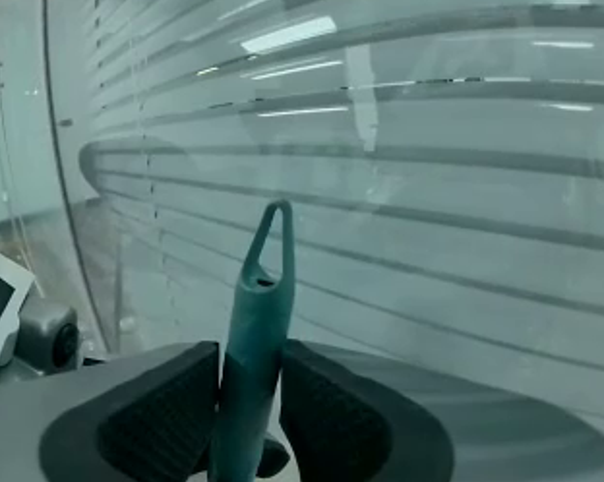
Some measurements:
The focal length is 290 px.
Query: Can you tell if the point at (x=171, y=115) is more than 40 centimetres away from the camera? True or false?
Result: False.
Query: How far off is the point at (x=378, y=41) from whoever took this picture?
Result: About 9.4 centimetres.
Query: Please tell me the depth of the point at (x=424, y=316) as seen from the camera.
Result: About 12.1 centimetres.
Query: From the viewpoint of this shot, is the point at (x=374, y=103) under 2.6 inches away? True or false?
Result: False.
